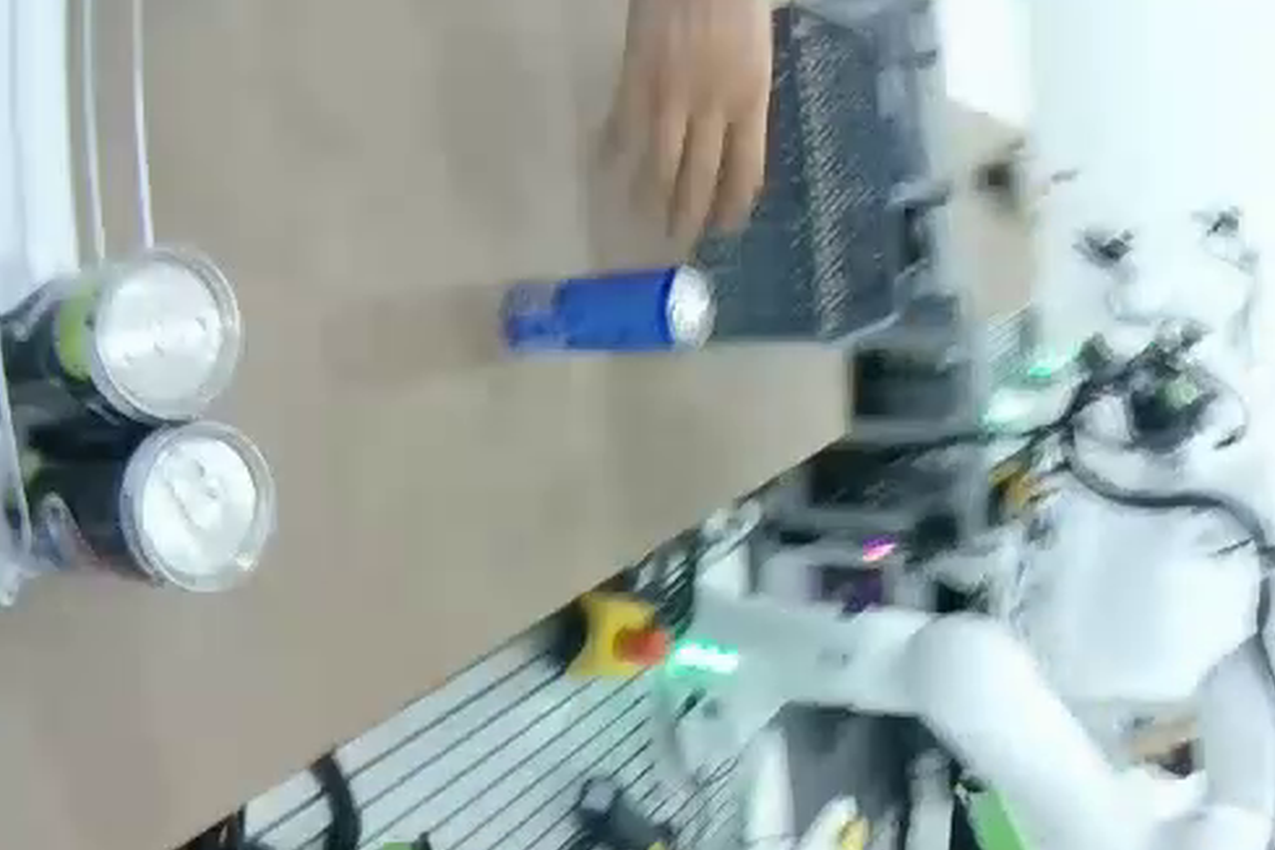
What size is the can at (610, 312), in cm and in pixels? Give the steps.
True span ~ 14.1 cm
Edge pixels: (503, 321), (711, 305)
Span in the image = sqrt((711 - 503)**2 + (321 - 305)**2) = 209 px
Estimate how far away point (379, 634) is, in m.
0.55
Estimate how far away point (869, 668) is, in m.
0.97
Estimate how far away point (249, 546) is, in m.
0.30
